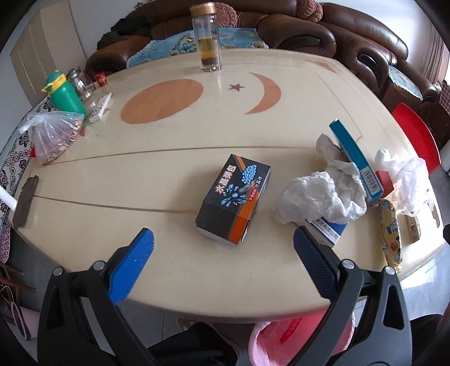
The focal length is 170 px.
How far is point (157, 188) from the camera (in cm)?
21.9
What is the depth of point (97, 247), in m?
0.177
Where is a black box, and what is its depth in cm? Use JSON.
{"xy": [225, 214], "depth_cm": 16.4}
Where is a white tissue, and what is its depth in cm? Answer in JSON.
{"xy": [333, 193], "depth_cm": 12.7}
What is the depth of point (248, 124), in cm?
27.0
